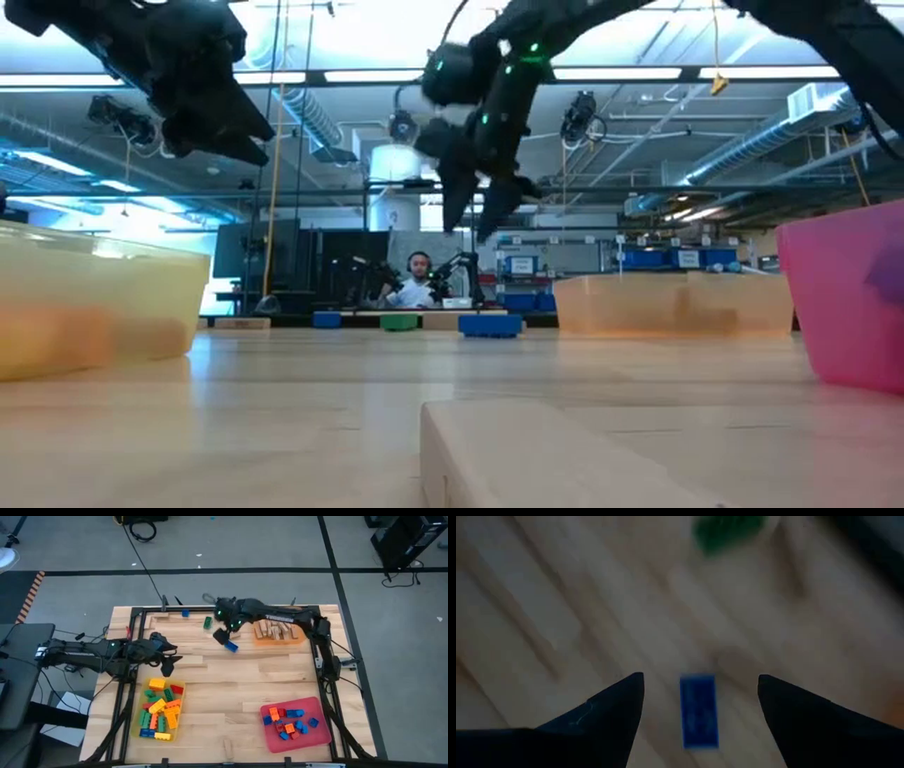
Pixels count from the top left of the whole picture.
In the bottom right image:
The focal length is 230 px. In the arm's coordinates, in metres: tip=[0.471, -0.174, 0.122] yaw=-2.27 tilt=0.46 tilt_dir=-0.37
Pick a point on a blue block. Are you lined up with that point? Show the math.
Blue block: pixel (699, 711)
Going straight down, the gripper lands at: (711, 670)
Gap right in the picture ≈ -0.010 m
Gap up in the picture ≈ -0.035 m
Picture right, in the arm's axes = (cos(yaw), sin(yaw)) = (cos(-2.27), sin(-2.27)) = (-0.644, -0.765)
Picture up, in the arm's axes = (-sin(yaw), cos(yaw)) = (0.765, -0.644)
Move = gap right × picture right + gap up × picture up = -0.010 × (-0.644, -0.765) + (-0.035) × (0.765, -0.644) = (-0.020, 0.030) m
New position = tip + move = (0.471, -0.174) + (-0.020, 0.030) = (0.451, -0.144) m
Distance to move = √((-0.020)² + 0.030²) = 0.036 m
Lined up (within 0.02 m)? 0.036 ≥ 0.02, so no
